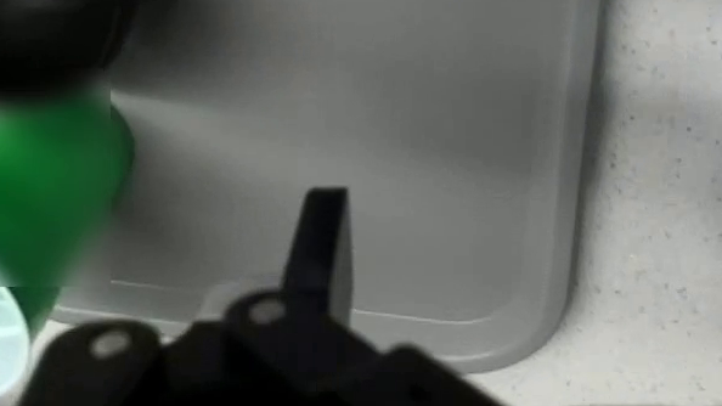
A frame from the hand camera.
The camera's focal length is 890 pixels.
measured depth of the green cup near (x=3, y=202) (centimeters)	33.2
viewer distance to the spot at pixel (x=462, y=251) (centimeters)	41.4
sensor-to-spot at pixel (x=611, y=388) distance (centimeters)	44.7
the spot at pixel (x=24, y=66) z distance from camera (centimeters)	35.1
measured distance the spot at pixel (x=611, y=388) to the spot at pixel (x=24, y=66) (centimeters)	31.0
